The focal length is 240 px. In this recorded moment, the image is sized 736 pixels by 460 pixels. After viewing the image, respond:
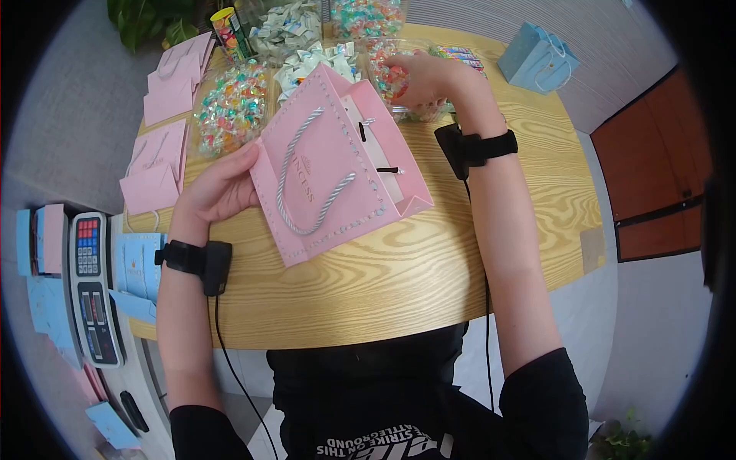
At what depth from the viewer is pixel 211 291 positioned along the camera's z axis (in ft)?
0.811

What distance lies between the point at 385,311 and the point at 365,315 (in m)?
0.025

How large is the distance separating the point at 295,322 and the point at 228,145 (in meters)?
0.260

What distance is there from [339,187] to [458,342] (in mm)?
425

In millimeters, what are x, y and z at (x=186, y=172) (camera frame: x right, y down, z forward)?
(-275, -94, 296)

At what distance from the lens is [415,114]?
0.307 m

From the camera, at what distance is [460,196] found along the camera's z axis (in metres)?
0.313

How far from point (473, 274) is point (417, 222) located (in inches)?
4.31

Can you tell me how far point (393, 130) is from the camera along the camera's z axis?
0.204 meters

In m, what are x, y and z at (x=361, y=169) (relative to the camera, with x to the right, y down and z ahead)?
(0.002, -0.041, 0.154)

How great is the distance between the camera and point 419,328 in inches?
11.21

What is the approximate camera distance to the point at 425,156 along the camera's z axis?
319 mm

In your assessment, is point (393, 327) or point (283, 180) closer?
point (283, 180)

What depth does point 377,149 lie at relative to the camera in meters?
0.220

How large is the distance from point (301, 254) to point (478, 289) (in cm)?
24.1

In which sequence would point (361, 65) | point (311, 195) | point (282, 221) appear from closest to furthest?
point (311, 195) < point (282, 221) < point (361, 65)

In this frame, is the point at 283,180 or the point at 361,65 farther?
the point at 361,65

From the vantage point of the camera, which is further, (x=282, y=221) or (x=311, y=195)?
(x=282, y=221)

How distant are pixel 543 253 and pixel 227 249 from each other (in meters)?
0.474

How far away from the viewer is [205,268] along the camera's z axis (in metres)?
0.245

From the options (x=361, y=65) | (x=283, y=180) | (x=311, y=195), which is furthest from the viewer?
(x=361, y=65)

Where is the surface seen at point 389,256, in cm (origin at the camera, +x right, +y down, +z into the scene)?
(3.9, 3.2, 29.6)

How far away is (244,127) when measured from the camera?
266 millimetres
